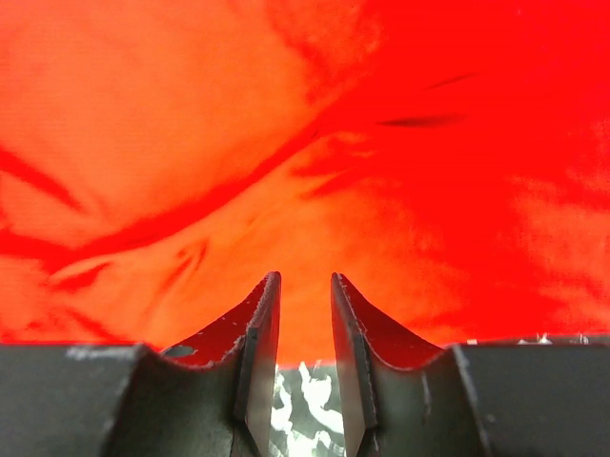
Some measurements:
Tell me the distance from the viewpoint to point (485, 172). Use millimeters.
About 207 mm
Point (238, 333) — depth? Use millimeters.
About 87 mm
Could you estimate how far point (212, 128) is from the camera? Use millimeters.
About 257 mm
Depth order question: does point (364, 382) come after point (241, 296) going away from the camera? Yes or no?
No
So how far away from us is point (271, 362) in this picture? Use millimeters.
About 114 mm
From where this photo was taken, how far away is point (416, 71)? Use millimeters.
About 204 mm
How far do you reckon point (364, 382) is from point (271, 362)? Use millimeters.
About 55 mm
